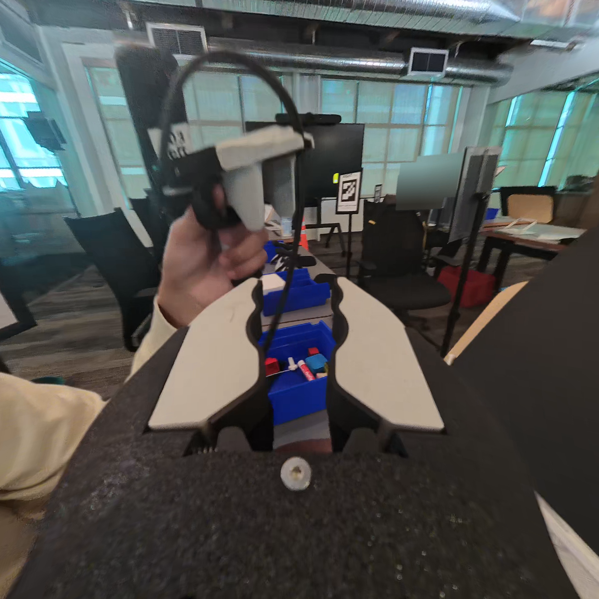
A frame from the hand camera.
[request] Length of the straight line joining pixel (x=554, y=485) and pixel (x=464, y=368)? Report lengths in millimetres.
[reply] 154 mm.
[request] Length of the straight line joining pixel (x=206, y=316) and pixel (x=213, y=313)? Report lengths in millimetres.
[reply] 3 mm.
[request] Length of the straight line joining pixel (x=82, y=166) and pixel (x=366, y=106)? Report lengths in millimetres.
[reply] 5047 mm.
[request] distance camera pixel (x=213, y=313)
Report lengths in millimetres.
[reply] 99 mm.
[request] From the viewpoint of this shot, is pixel (x=464, y=368) under 200 mm away? (yes/no)
[reply] No.
[request] Tell me the distance between the camera and pixel (x=82, y=166). Report lengths in millimetres.
[reply] 3923 mm.
[request] depth of pixel (x=187, y=169)
Report lengths in millimetres.
[reply] 173 mm.
[request] Need to know how much deeper pixel (x=554, y=485) is than pixel (x=206, y=316). Report lengths in millimetres.
[reply] 169 mm.
